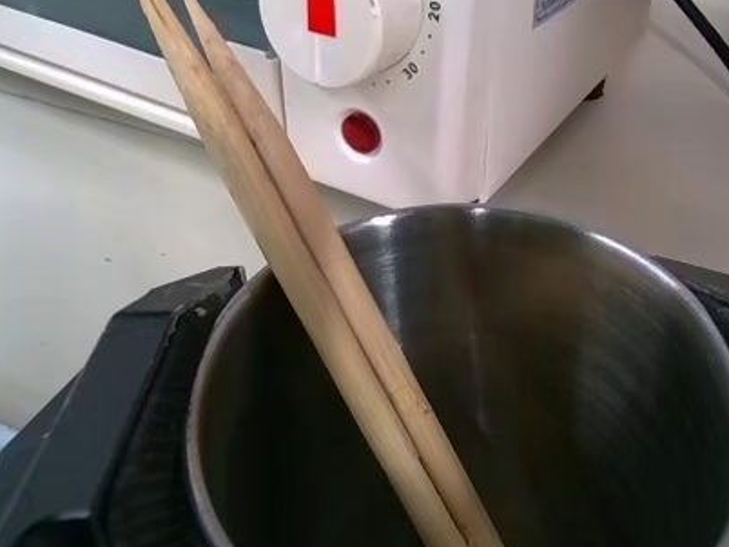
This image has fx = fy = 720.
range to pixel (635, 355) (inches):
3.2
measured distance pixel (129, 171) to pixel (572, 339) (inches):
9.7
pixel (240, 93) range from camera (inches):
3.2
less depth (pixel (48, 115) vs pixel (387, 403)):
pixel (387, 403)
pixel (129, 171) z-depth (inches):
11.7
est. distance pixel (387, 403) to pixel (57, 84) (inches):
10.3
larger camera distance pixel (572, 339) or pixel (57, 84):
pixel (57, 84)
